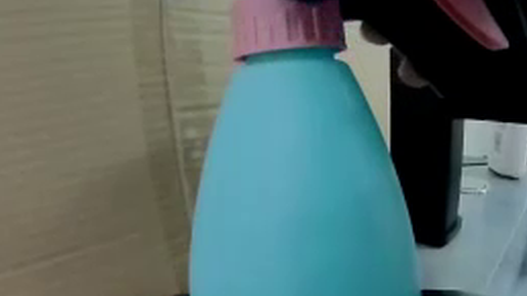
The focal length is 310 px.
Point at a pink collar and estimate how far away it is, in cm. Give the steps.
Position in the image: (282, 23)
Endpoints: (234, 26), (339, 14)
Span in the image = √((339 − 234)² + (26 − 14)²) = 106 px
True span ≈ 2.4 cm
Depth = focal length × true span ÷ span in the image = 310 × 2.4 ÷ 106 = 7.0 cm
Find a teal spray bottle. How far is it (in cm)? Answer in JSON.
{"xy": [303, 280], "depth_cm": 6.1}
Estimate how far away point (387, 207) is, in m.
0.07
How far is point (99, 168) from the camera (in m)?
0.15
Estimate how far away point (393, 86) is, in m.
0.23
